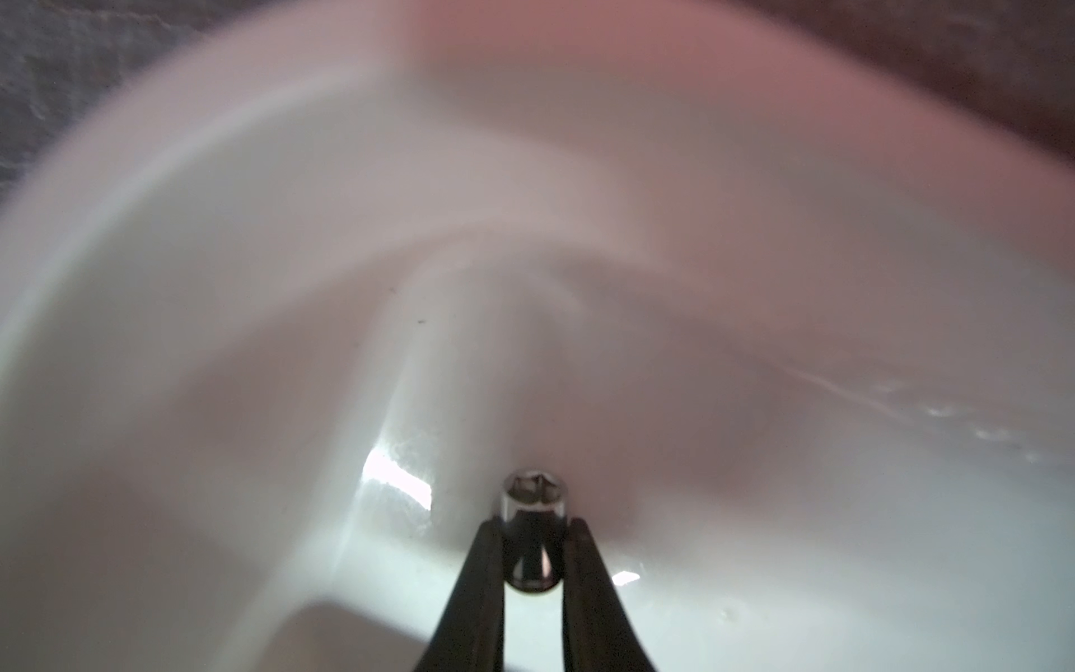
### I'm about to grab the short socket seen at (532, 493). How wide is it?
14mm.

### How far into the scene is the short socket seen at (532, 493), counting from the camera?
90mm.

